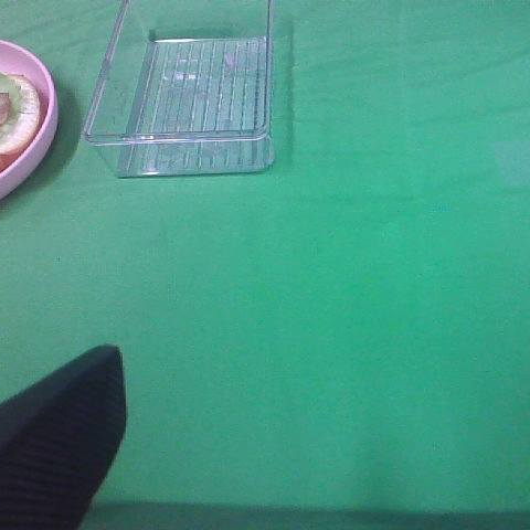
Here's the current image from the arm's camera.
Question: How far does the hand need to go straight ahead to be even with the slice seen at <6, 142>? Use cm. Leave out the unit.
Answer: 32.7

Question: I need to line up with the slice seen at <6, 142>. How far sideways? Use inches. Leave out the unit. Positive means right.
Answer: -9.6

